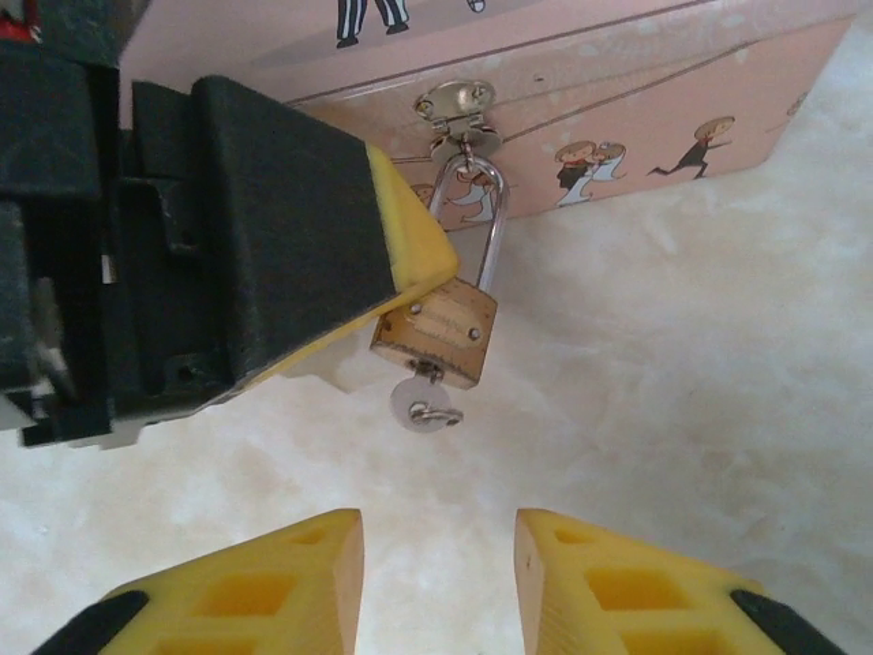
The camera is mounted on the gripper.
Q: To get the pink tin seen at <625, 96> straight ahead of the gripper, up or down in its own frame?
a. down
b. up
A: b
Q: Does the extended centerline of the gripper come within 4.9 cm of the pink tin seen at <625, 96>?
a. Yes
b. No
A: b
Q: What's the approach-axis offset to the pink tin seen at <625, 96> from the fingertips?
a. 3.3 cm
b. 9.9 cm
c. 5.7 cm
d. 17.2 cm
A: b
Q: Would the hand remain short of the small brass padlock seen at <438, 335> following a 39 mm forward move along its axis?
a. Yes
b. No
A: a
